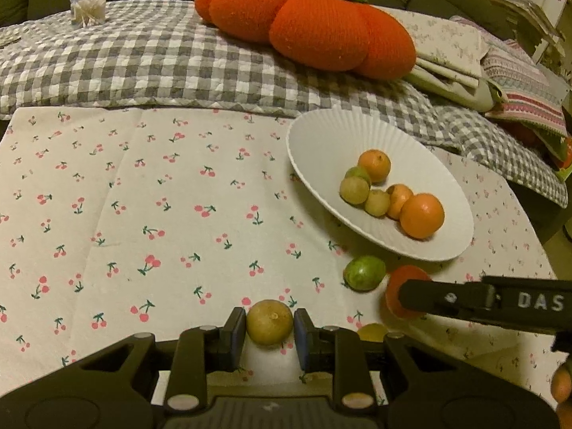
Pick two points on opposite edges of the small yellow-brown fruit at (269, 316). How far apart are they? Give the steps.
True size: about 2.6 cm
Edge pixels: (269, 299), (269, 346)
Size in pixels = 346 - 299 = 47 px
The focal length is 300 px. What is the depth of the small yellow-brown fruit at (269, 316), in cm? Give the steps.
Distance = focal length * true size / size in pixels = 300 * 2.6 / 47 = 16.6 cm
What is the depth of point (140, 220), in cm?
21.8
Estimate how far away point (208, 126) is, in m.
0.307
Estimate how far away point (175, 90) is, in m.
0.300
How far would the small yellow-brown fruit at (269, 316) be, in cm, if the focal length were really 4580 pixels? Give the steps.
Distance = focal length * true size / size in pixels = 4580 * 2.6 / 47 = 253.4 cm
